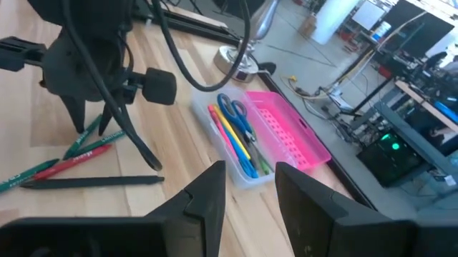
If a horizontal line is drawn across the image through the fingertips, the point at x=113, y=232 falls below it.
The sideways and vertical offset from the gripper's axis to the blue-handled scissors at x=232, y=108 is 0.4 centimetres to the left and 6.8 centimetres down.
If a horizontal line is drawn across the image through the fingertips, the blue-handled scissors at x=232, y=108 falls above it.
